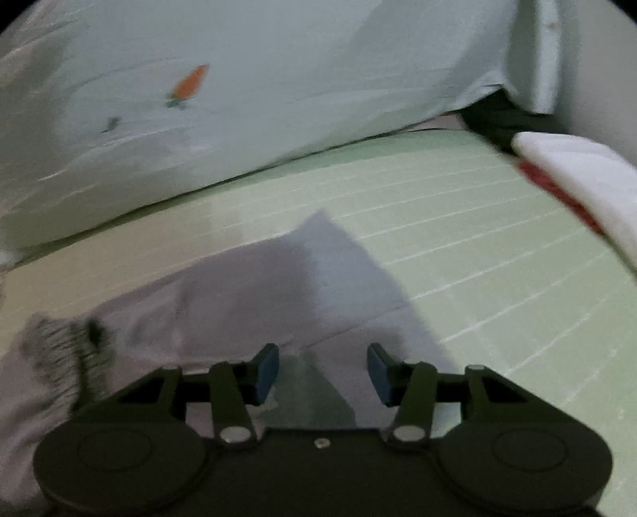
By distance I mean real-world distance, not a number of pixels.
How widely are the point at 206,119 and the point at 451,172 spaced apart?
1.079 ft

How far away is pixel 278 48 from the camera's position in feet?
0.933

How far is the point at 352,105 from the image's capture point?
0.396 metres

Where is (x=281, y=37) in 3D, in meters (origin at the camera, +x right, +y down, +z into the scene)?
(-0.051, -0.298, 0.273)

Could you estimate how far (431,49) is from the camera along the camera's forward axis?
34.6 cm

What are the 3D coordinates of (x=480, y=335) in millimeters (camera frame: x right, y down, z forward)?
(104, 37, 175)

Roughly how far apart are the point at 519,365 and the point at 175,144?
453 millimetres

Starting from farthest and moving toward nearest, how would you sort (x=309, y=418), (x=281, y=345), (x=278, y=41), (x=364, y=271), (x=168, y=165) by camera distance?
(x=168, y=165), (x=278, y=41), (x=364, y=271), (x=281, y=345), (x=309, y=418)

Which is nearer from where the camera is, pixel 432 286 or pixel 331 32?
pixel 432 286

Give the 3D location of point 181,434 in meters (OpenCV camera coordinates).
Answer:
(-0.030, 0.033, 0.052)

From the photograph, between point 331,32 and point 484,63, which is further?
point 484,63

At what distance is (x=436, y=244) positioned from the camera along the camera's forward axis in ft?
0.795

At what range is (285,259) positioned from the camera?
0.246m

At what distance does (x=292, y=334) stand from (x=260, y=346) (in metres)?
0.022

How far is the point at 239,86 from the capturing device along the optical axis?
31.2 cm

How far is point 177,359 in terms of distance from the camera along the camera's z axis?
184 mm

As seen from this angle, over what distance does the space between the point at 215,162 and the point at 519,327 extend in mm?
410

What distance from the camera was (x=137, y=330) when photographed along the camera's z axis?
0.671 feet

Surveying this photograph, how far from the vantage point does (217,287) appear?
9.04 inches

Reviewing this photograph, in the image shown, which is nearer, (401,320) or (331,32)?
(401,320)

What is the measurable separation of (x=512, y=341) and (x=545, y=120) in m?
0.497

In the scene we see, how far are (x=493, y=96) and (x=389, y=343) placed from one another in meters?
0.568

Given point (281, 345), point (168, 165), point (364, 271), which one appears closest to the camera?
point (281, 345)
